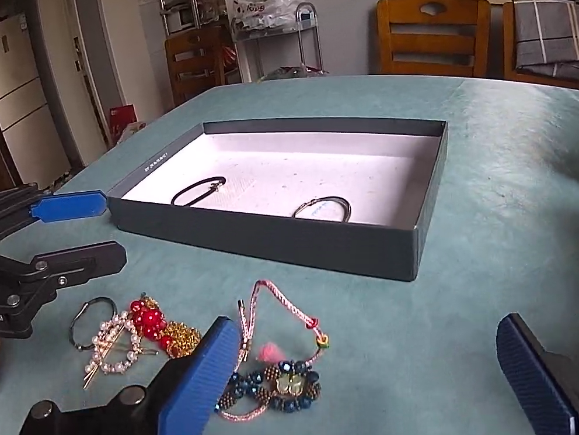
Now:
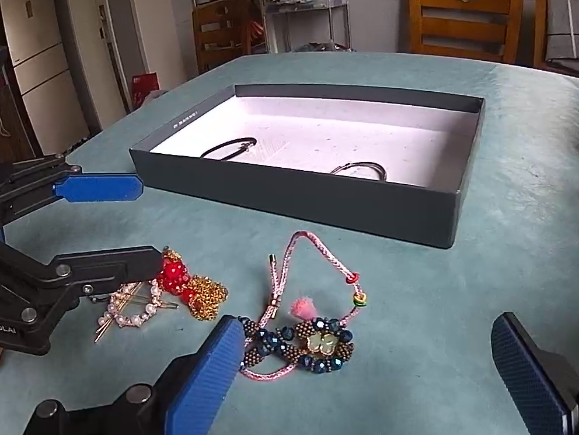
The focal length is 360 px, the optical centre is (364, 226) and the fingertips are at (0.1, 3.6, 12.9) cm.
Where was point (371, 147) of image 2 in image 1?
[337, 179]
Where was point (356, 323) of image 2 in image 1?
[323, 363]
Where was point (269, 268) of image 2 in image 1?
[238, 313]
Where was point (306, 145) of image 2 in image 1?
[273, 182]
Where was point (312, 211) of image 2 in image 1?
[279, 252]
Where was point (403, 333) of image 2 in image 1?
[369, 371]
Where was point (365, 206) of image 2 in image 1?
[328, 246]
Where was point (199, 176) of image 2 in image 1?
[171, 222]
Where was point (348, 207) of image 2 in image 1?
[312, 248]
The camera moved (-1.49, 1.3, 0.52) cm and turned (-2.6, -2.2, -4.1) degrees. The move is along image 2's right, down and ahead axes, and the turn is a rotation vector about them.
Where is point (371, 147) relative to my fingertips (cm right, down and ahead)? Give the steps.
In image 1: (337, 179)
Lens distortion: small
Corrected for the turn = (337, 179) rotated by (2.6, 2.2, 4.1) degrees = (355, 161)
Disparity in x = 355 - 371 = -16 px
Pixels from centre = 355 - 364 = -9 px
Depth = (focal length × move right - pixels from centre × move ahead) / disparity = (360 × (-1.49) - (-9) × 0.52) / (-16) = (-536.4 - (-4.68)) / (-16) = -531.72 / (-16) = 33.2 cm
Right of the camera = (x - centre x) × depth / focal length = (371 - 364) × 33.2 / 360 = 0.6 cm
Down from the camera = (y - centre y) × depth / focal length = (147 - 226) × 33.2 / 360 = -7.3 cm
From the fingertips = (right, down, depth) - fingertips = (0.6, -7.3, 33.2) - (0.1, 3.6, 12.9) = (0.5, -10.9, 20.3) cm
Between the fingers? no
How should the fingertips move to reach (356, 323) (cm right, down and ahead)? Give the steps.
In image 1: (323, 363)
Lens distortion: too large to triangulate
Depth ≈ 17.9 cm
Right of the camera = (x - centre x) × depth / focal length = (356 - 364) × 17.9 / 360 = -0.4 cm
Down from the camera = (y - centre y) × depth / focal length = (323 - 226) × 17.9 / 360 = 4.8 cm
From the fingertips = (right, down, depth) - fingertips = (-0.4, 4.8, 17.9) - (0.1, 3.6, 12.9) = (-0.5, 1.2, 5.0) cm
Between the fingers? no
